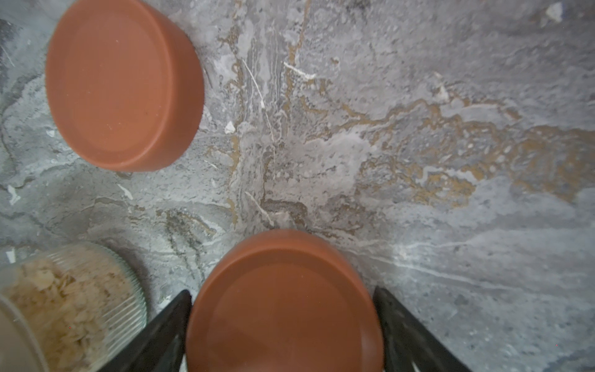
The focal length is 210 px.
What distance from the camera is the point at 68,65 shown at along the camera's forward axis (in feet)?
0.368

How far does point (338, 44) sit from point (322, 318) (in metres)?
0.112

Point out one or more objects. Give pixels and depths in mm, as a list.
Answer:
- terracotta lid (283, 316): 80 mm

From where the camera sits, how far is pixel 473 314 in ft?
0.324

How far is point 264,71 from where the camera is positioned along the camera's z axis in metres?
0.108

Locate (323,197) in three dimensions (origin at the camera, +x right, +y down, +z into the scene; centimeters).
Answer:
(1.9, 0.7, 10.8)

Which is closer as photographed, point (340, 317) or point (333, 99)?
point (340, 317)

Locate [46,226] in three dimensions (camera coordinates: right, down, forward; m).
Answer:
(-0.175, 0.029, 0.152)

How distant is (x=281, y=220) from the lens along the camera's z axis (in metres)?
0.114

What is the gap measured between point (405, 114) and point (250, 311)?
104mm

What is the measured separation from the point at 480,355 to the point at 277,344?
10.1 centimetres

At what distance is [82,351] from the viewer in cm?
9.7

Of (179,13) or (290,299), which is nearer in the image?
(290,299)

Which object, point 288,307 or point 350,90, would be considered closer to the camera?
point 288,307

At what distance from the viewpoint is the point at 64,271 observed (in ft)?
0.352

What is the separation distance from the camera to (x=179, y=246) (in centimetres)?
12.9

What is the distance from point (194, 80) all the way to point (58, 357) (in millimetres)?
132

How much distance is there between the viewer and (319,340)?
0.079 meters
